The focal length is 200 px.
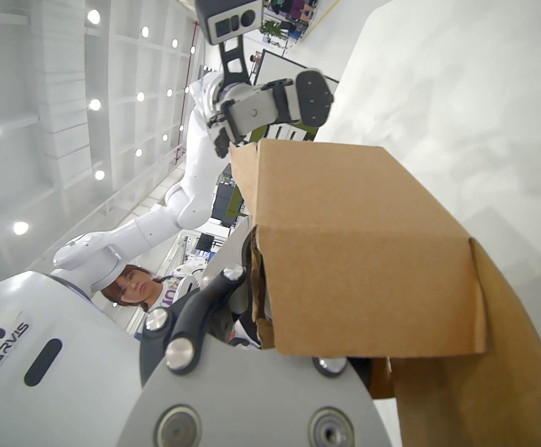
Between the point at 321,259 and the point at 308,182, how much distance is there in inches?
1.53

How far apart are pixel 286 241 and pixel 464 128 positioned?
0.712 feet

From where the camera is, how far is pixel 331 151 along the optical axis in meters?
0.116

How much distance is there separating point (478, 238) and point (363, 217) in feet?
0.464

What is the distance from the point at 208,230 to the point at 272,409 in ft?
18.462

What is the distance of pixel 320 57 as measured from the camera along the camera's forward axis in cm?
257.1

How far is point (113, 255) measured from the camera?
49.0 centimetres

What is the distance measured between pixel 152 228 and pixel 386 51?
2.005 feet

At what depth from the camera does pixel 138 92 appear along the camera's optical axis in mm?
4676

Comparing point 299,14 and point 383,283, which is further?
point 299,14

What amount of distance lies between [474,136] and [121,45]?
5886mm

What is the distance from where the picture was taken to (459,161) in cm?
16.8

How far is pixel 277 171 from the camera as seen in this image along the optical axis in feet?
0.320

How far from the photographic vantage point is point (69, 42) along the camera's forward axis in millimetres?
3057

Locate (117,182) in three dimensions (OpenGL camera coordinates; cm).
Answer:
(-381.8, 74.9, -499.1)

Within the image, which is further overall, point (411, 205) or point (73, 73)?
point (73, 73)

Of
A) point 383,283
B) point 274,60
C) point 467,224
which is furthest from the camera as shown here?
point 274,60

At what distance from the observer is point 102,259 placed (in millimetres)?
470

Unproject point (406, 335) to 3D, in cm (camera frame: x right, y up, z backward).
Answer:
(4.2, -3.7, -5.7)

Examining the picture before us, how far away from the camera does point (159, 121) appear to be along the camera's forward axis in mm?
5700

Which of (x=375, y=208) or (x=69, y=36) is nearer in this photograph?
(x=375, y=208)

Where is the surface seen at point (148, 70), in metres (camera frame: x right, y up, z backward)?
(-2.890, 3.471, -4.714)

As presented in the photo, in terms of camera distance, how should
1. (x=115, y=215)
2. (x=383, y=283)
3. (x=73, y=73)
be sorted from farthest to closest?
(x=115, y=215) > (x=73, y=73) > (x=383, y=283)
